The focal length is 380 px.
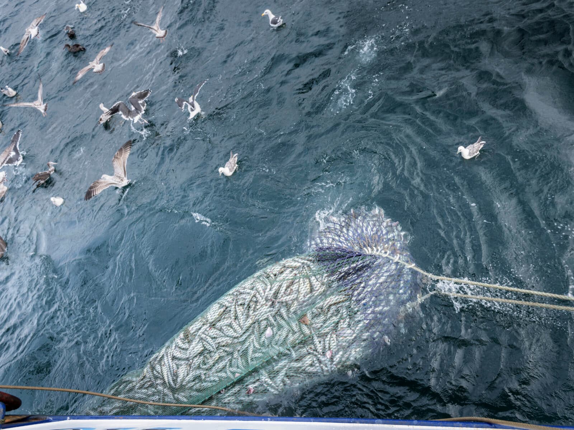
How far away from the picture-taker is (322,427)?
3887mm

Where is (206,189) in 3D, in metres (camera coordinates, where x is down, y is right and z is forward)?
(-0.59, -1.86, 8.80)

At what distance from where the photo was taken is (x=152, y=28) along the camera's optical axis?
1252 centimetres

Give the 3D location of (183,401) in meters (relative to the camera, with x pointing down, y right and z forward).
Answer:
(2.40, -1.33, 4.89)

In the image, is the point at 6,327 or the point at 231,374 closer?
the point at 231,374

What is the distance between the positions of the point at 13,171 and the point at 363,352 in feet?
41.6

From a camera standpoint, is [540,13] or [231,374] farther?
[540,13]

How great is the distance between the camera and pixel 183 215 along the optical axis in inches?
332

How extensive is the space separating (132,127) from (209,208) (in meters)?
4.80

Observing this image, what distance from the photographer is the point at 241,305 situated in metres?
5.34

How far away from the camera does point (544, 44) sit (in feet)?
26.6

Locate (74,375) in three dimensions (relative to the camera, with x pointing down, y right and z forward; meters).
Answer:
(2.73, -3.60, 6.45)

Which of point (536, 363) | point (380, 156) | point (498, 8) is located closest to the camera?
point (536, 363)

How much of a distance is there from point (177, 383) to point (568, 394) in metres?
4.74

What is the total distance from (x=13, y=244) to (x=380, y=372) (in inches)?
394

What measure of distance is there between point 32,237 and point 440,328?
32.9ft

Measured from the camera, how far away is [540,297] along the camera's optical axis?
5070 mm

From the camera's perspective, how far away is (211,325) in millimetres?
5305

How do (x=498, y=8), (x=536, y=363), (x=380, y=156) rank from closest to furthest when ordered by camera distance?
1. (x=536, y=363)
2. (x=380, y=156)
3. (x=498, y=8)

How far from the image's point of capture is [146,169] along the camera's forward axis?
1003cm

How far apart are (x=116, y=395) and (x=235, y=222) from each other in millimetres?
3712

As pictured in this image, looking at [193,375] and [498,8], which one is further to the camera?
[498,8]

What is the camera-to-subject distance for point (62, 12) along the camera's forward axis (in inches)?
680
